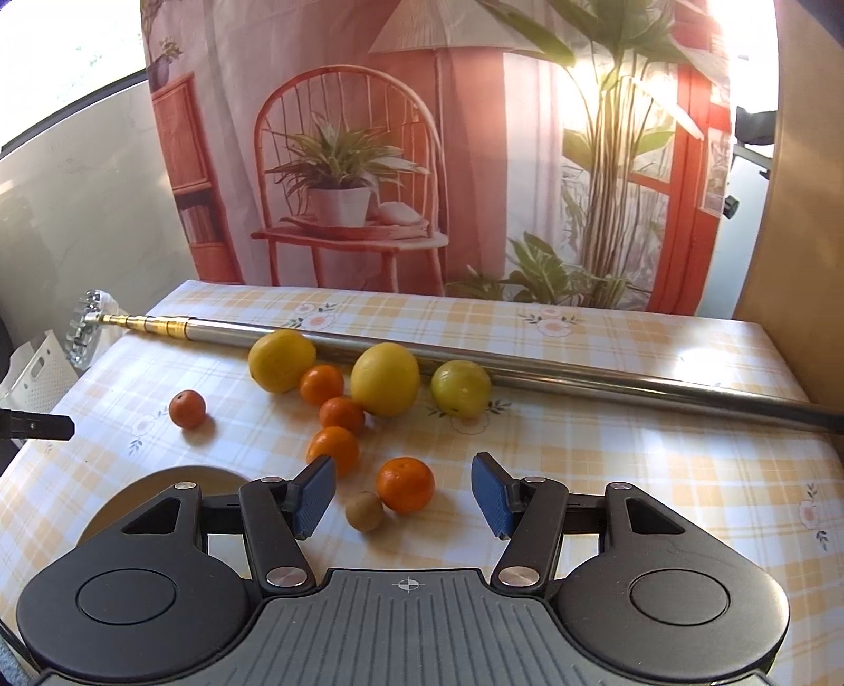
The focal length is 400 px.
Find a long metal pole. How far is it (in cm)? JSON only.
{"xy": [508, 370], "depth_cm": 32.2}
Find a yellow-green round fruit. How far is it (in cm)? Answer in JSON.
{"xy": [461, 387], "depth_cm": 29.4}
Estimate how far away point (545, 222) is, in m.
0.619
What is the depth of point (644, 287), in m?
0.594
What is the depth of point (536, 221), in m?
0.624
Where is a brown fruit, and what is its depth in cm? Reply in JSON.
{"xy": [185, 408], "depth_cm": 31.9}
